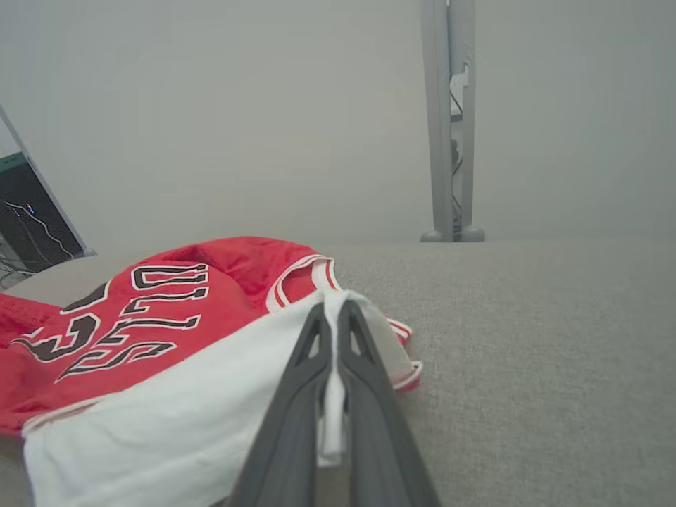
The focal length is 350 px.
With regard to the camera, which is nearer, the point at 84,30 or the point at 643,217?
the point at 643,217

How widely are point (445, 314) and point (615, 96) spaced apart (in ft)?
1.550

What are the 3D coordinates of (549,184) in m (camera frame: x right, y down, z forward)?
(0.341, -0.111, 0.577)

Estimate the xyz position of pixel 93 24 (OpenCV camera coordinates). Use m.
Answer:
(-0.460, -0.430, 0.658)

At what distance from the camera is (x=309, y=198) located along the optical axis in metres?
0.710

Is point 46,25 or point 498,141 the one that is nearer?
point 498,141

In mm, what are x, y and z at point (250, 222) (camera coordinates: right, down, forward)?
(-199, -68, 785)

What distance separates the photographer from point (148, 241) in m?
0.915

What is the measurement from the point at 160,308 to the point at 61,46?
773 mm

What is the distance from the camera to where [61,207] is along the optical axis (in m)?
0.946

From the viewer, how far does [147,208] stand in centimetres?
85.7

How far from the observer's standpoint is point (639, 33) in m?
0.454

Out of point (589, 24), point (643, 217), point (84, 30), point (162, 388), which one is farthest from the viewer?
point (84, 30)

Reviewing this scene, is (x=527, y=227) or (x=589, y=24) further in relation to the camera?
(x=527, y=227)

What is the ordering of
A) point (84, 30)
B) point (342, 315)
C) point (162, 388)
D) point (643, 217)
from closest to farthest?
1. point (342, 315)
2. point (162, 388)
3. point (643, 217)
4. point (84, 30)

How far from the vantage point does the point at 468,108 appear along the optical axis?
1.844ft

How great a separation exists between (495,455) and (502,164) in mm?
531

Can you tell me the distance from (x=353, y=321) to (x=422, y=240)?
613 mm

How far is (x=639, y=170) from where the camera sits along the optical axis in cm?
52.7

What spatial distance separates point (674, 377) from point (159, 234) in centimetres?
96.8

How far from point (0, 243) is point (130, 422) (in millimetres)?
2093

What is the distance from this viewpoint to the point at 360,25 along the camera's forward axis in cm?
54.2

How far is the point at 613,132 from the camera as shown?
516 millimetres
